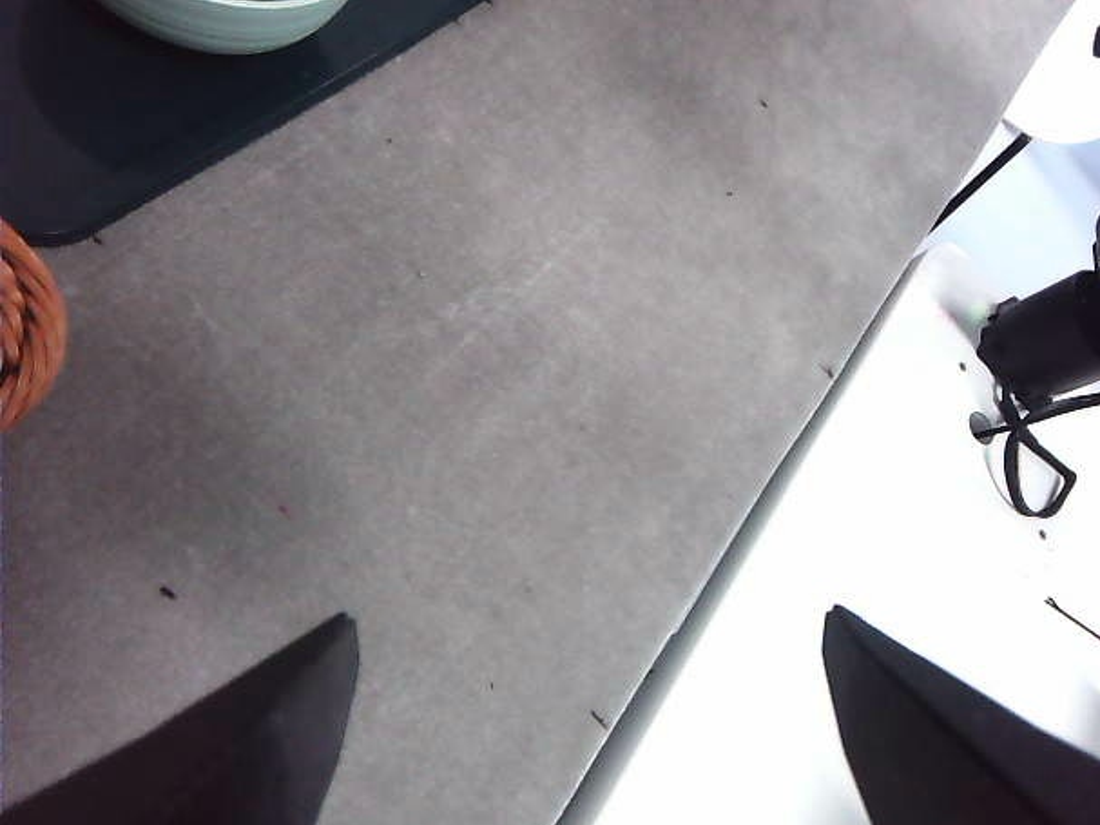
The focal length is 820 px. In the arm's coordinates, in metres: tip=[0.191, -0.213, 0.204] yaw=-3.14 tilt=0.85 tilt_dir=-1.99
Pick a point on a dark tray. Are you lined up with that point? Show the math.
Dark tray: pixel (115, 115)
Going straight down, the gripper lands at: (371, 717)
Gap right in the picture ≈ -0.112 m
Gap up in the picture ≈ 0.197 m
Picture right, in the arm's axes = (cos(yaw), sin(yaw)) = (cos(-3.14), sin(-3.14)) = (-1.000, -0.002)
Picture up, in the arm's axes = (-sin(yaw), cos(yaw)) = (0.002, -1.000)
Move = gap right × picture right + gap up × picture up = -0.112 × (-1.000, -0.002) + 0.197 × (0.002, -1.000) = (0.112, -0.197) m
New position = tip + move = (0.191, -0.213) + (0.112, -0.197) = (0.303, -0.410) m
Distance to move = √(0.112² + (-0.197)²) = 0.227 m
Lined up (within 0.02 m)? 0.227 ≥ 0.02, so no
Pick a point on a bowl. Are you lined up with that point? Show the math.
Bowl: pixel (236, 26)
Going straight down, the gripper lands at: (371, 717)
Gap right in the picture ≈ -0.077 m
Gap up in the picture ≈ 0.217 m
Picture right, in the arm's axes = (cos(yaw), sin(yaw)) = (cos(-3.14), sin(-3.14)) = (-1.000, -0.002)
Picture up, in the arm's axes = (-sin(yaw), cos(yaw)) = (0.002, -1.000)
Move = gap right × picture right + gap up × picture up = -0.077 × (-1.000, -0.002) + 0.217 × (0.002, -1.000) = (0.077, -0.217) m
New position = tip + move = (0.191, -0.213) + (0.077, -0.217) = (0.268, -0.430) m
Distance to move = √(0.077² + (-0.217)²) = 0.230 m
Lined up (within 0.02 m)? 0.230 ≥ 0.02, so no
